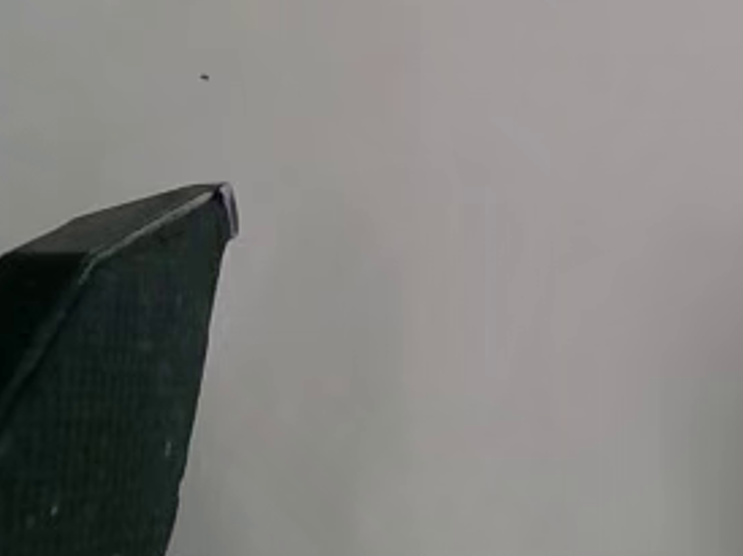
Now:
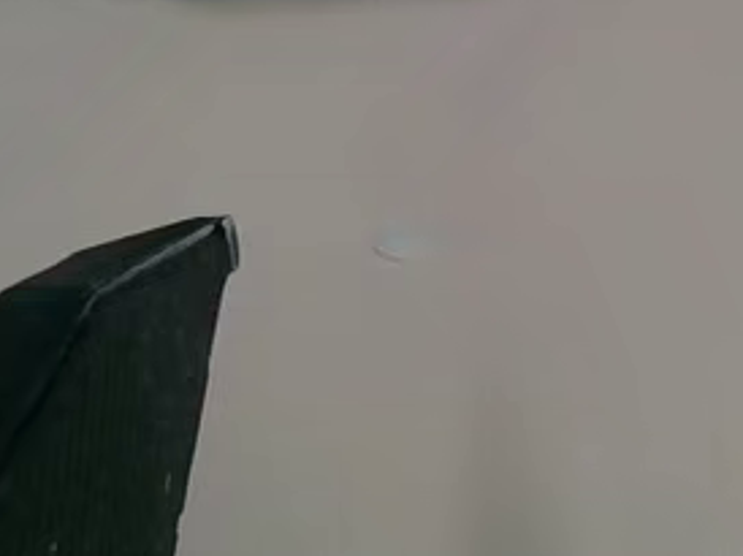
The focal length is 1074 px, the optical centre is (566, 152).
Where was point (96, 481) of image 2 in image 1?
on the gripper
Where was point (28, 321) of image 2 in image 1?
on the gripper
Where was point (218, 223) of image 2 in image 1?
on the gripper
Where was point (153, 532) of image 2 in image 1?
on the gripper
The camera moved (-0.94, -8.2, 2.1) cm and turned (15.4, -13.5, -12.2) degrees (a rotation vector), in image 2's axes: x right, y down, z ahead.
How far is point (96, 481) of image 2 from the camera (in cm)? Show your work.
Match in image 1: it moves with the camera, so can't triangulate
Depth ≈ 7.0 cm
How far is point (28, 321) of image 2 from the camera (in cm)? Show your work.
Match in image 1: it moves with the camera, so can't triangulate
Depth ≈ 7.1 cm
